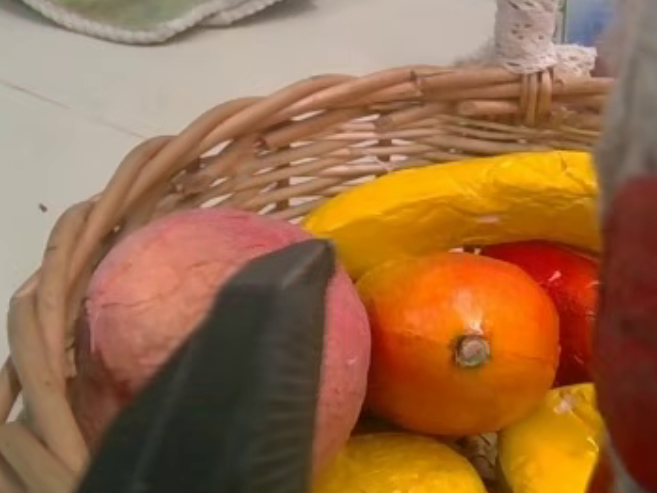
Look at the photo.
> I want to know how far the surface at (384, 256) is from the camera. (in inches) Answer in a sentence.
It's about 8.2 inches away.
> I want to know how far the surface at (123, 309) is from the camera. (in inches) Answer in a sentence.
It's about 5.4 inches away.
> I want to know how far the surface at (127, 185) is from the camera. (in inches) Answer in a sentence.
It's about 7.1 inches away.
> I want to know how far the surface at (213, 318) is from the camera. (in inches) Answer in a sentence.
It's about 3.0 inches away.
